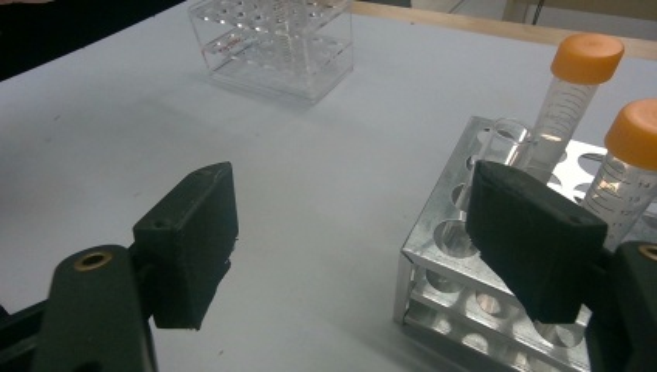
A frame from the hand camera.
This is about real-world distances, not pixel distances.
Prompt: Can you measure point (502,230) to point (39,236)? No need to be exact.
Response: Best guess: 31cm.

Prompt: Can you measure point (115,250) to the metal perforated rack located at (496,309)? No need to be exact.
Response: Best guess: 14cm.

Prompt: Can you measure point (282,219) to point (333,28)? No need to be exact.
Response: Best guess: 22cm.

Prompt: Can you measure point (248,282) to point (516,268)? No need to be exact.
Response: Best guess: 17cm.

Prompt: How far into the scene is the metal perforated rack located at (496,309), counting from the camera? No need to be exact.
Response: Estimated at 14cm.

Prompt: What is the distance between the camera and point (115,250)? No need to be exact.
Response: That's 7cm.

